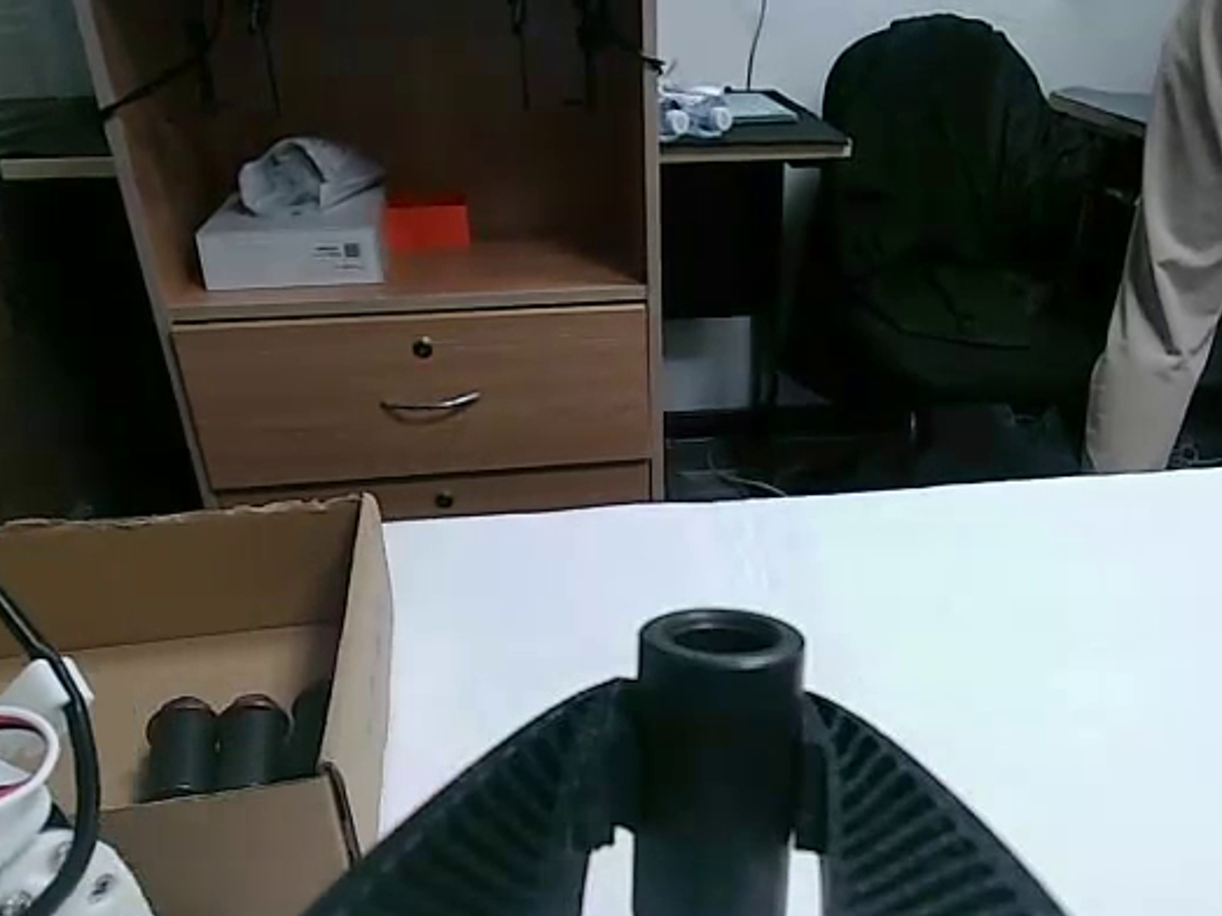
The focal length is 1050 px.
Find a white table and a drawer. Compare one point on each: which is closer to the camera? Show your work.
White table: at (1199, 608), depth ≈ 37.4 cm
Drawer: at (417, 389), depth ≈ 96.8 cm
Depths: 37.4 < 96.8
Answer: white table
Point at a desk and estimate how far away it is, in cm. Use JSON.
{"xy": [755, 146], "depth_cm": 119.1}
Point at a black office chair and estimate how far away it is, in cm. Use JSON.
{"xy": [966, 211], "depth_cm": 138.9}
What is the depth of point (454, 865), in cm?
9.8
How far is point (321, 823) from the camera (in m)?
0.243
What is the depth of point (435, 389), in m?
0.971
